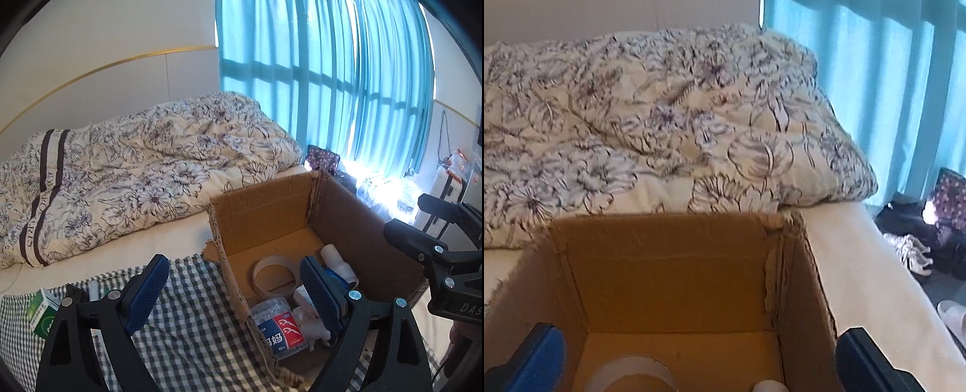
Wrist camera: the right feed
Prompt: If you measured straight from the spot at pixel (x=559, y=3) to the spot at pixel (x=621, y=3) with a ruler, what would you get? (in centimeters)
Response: Best guess: 20.8 cm.

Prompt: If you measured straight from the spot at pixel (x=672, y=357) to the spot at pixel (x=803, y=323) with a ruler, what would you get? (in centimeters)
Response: Best guess: 15.3 cm.

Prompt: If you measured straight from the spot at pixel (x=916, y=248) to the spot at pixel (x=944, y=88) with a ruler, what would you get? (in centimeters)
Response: Best guess: 68.9 cm.

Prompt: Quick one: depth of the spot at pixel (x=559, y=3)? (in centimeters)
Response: The camera is 104.4 cm from the spot at pixel (x=559, y=3).

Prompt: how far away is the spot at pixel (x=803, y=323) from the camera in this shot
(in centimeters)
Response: Approximately 27.5 cm.

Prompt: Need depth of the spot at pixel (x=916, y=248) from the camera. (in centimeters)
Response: 143.9 cm, roughly.

